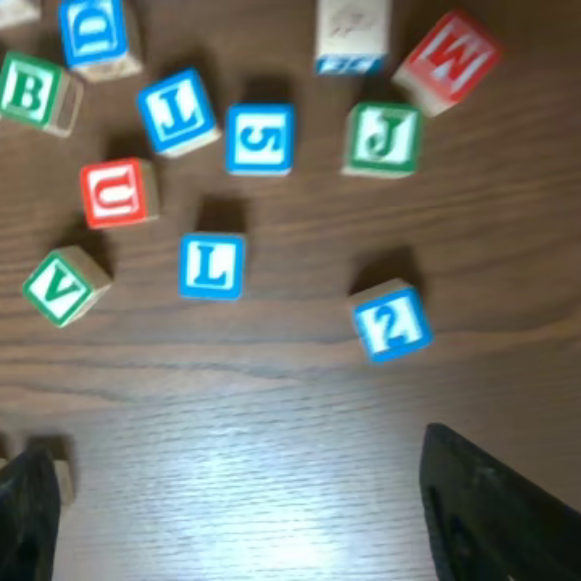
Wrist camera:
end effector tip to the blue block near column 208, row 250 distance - 170mm.
